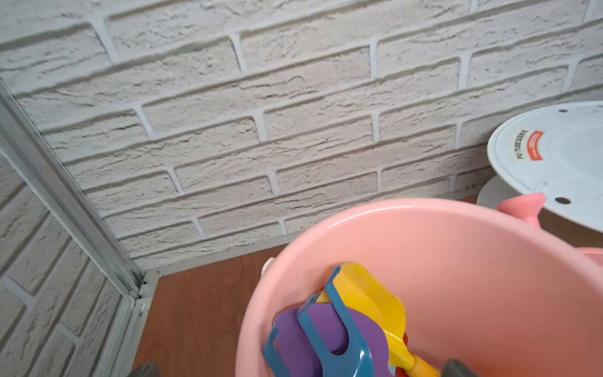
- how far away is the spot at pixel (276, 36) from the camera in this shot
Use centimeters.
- Close to 37.4 centimeters.
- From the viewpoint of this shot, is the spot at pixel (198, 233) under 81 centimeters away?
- yes
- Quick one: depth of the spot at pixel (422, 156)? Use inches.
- Looks like 19.3 inches.
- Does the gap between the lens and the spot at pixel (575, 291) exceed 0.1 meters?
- yes
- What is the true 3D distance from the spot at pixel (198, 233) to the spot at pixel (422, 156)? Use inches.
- It comes to 15.8 inches.
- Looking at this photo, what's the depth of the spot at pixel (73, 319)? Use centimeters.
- Roughly 40.2 centimeters from the viewpoint.
